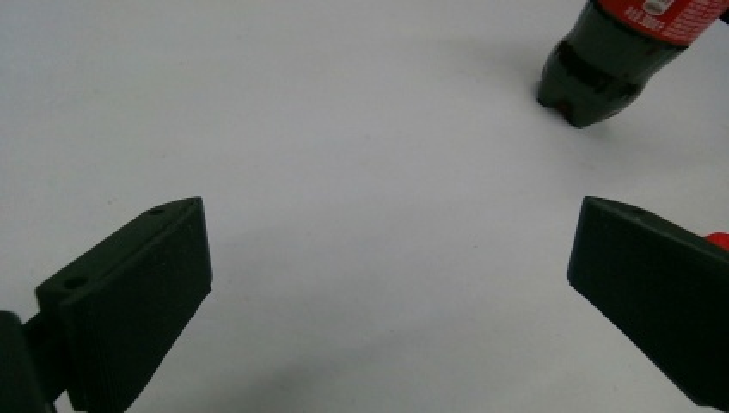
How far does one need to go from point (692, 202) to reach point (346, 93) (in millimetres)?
225

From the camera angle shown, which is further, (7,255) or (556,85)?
(556,85)

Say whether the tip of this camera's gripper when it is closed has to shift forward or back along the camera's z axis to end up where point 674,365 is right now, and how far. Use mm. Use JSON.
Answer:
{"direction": "back", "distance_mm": 43}

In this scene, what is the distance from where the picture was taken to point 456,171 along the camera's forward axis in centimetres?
19.7

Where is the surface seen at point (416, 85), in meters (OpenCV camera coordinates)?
(0.032, -0.076, 0.232)

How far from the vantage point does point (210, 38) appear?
206 mm

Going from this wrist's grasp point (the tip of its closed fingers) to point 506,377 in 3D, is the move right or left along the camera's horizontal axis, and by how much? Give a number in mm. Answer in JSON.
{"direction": "right", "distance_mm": 44}

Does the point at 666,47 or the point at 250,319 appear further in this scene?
the point at 666,47

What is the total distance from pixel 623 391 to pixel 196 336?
163 mm

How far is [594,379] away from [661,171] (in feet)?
0.553

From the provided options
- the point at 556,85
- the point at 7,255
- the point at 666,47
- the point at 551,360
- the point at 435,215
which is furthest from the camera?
the point at 556,85

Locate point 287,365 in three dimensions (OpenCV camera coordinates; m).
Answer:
(-0.025, 0.052, 0.123)

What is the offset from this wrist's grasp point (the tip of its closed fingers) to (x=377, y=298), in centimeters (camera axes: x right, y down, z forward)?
(-0.5, 2.8, 3.1)

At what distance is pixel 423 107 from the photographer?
220 millimetres

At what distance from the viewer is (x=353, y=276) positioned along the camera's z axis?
0.147m

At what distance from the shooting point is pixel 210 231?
5.53 inches

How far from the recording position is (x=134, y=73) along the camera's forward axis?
17.7 centimetres

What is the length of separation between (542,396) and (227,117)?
0.581 feet

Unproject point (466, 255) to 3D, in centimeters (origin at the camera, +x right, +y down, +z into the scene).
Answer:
(4.6, 2.2, 16.7)

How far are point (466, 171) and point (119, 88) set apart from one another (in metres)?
0.173

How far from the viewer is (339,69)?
21.9 centimetres

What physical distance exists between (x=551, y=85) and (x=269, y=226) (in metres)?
0.209

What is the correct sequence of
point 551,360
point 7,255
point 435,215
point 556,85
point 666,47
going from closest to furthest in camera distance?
point 7,255
point 551,360
point 435,215
point 666,47
point 556,85

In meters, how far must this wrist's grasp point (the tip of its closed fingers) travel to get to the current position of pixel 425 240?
0.056

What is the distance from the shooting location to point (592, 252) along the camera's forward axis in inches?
3.41

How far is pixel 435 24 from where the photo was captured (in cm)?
28.1

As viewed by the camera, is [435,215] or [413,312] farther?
[435,215]
